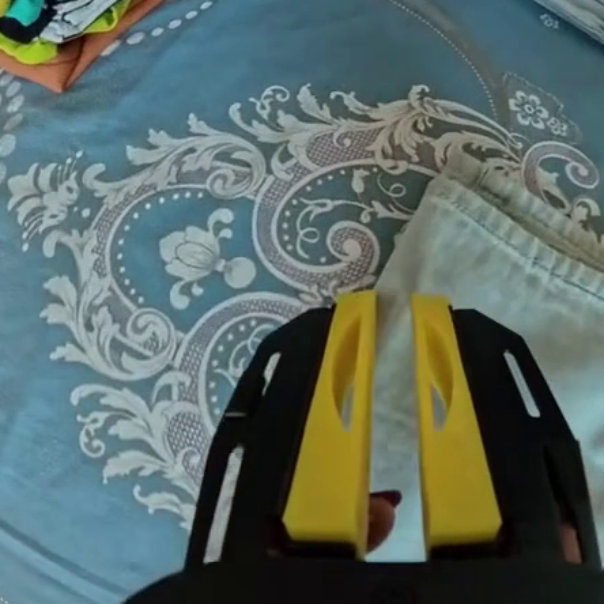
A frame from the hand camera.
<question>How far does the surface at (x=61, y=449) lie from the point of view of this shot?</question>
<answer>24.3 centimeters.</answer>
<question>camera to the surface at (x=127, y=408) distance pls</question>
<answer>24.9 centimeters.</answer>
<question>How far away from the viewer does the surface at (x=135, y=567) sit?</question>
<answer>23.1 centimeters.</answer>
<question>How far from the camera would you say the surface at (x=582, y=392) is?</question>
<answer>23.6 centimeters.</answer>
